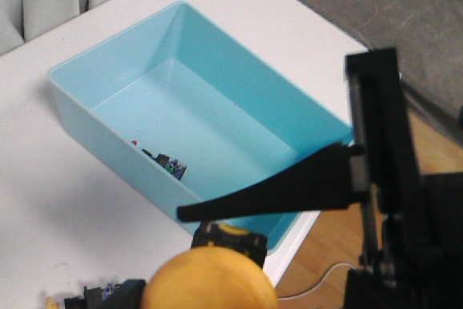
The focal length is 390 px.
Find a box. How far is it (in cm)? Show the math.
Position in the image: (170, 84)
Opposite edges: (137, 189), (244, 48)
Size in pixels = sqrt((244 - 137)**2 + (189 - 48)**2) = 177 px
Real size ~ 25.0 cm
Distance from the camera = focal length * real size / size in pixels = 390 * 25.0 / 177 = 55.1 cm
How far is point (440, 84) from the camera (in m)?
1.107
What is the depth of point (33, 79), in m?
0.532
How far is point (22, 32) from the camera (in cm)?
55.5
